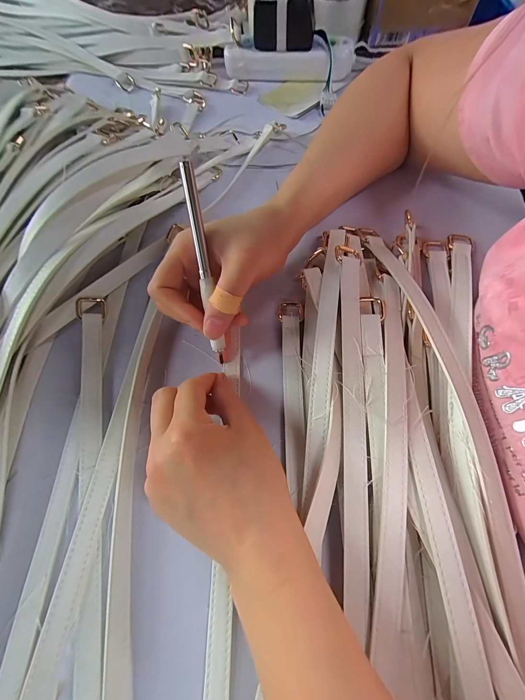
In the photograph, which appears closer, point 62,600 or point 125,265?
point 62,600

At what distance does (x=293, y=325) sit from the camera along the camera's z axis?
9.56 inches

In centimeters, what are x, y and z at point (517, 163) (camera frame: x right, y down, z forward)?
(17.9, -13.1, 19.7)

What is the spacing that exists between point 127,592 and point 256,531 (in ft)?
0.386

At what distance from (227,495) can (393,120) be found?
0.338 metres

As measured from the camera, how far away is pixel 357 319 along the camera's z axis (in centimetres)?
21.9

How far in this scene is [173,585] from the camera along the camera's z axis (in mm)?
195

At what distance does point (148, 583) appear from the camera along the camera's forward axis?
192 millimetres

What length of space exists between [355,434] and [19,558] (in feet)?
0.805

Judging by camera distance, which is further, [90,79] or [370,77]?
[90,79]

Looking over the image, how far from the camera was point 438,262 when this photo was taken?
10.36 inches

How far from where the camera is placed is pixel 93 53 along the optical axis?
0.423 meters

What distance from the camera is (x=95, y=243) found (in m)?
0.233

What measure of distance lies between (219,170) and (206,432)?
0.313 m

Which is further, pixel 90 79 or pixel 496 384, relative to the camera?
pixel 90 79

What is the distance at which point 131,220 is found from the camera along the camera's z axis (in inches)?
9.77

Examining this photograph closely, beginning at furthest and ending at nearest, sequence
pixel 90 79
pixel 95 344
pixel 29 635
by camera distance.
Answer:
pixel 90 79
pixel 95 344
pixel 29 635

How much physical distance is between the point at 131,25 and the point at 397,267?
1.829ft

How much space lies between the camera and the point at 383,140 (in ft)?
0.855

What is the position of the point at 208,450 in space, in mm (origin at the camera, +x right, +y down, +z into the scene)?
(-29, 53, 149)

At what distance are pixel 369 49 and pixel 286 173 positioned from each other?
28.8 cm

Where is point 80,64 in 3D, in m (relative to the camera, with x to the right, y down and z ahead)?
(-0.277, -0.435, 0.427)

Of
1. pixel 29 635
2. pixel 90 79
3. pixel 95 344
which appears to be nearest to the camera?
pixel 29 635
